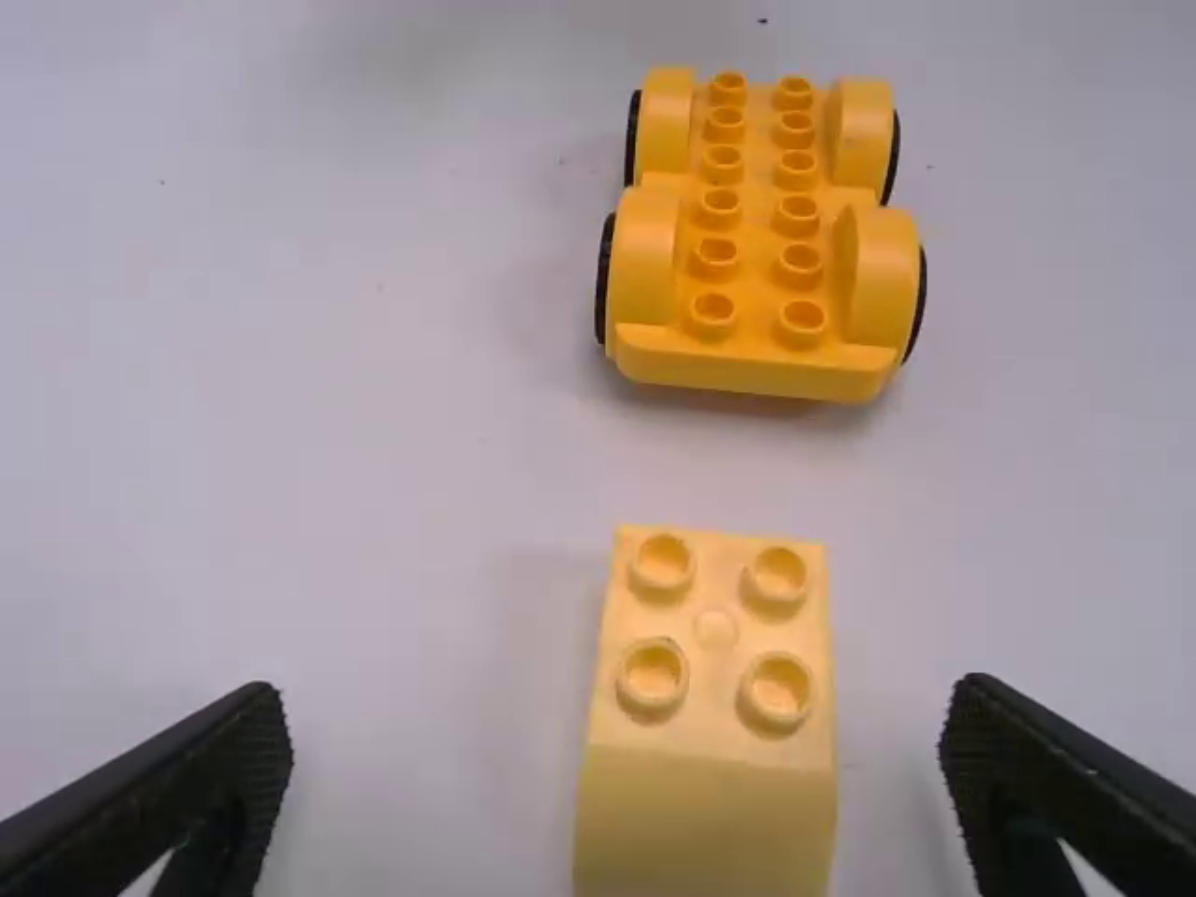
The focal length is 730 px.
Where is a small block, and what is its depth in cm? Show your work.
Location: (712, 746)
Opposite edges: (589, 710), (835, 720)
Span in the image = √((835 − 589)² + (720 − 710)²) = 246 px
True span ≈ 3.2 cm
Distance from the camera = focal length × true span / span in the image = 730 × 3.2 / 246 = 9.5 cm
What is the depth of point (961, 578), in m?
0.129
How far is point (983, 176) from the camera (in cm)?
19.8
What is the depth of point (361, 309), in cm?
16.7
